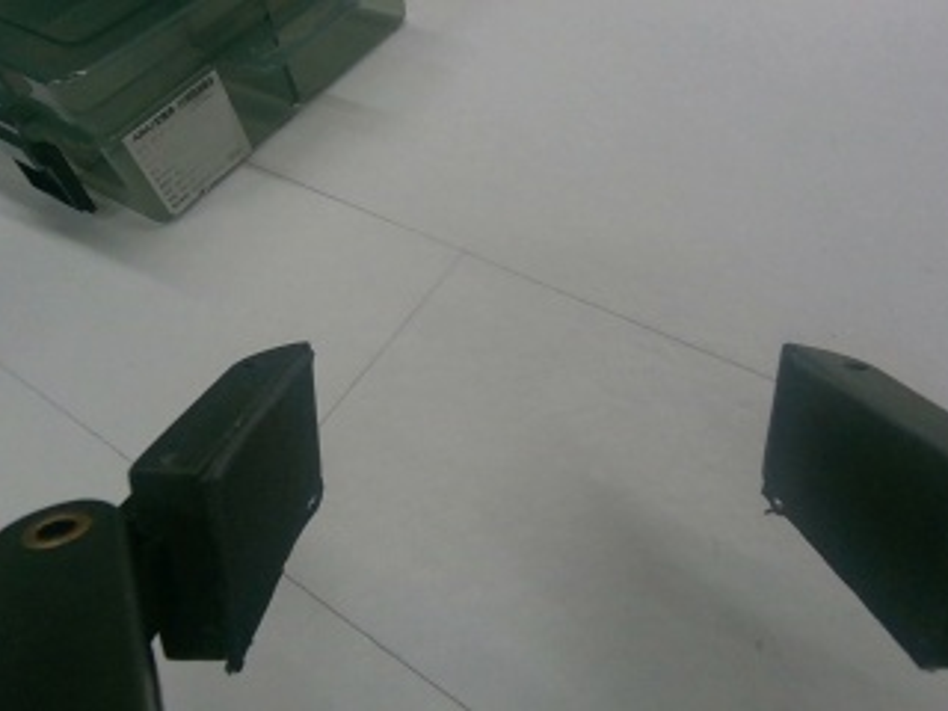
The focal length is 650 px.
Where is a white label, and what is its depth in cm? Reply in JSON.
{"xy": [188, 143], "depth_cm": 18.7}
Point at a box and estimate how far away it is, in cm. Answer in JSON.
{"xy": [128, 93], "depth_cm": 17.0}
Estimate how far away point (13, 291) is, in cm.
18.8
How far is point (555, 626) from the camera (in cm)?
12.4
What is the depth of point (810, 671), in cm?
11.6
